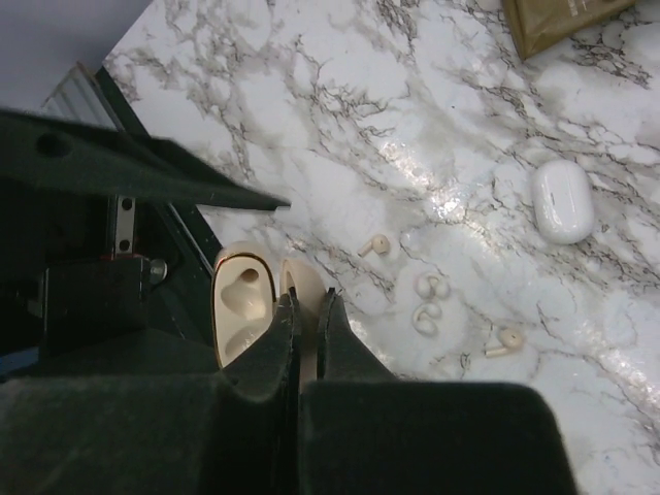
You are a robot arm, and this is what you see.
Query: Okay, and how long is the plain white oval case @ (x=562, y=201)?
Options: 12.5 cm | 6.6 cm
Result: 6.6 cm
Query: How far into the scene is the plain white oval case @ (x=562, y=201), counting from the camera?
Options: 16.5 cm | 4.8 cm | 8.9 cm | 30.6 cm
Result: 30.6 cm
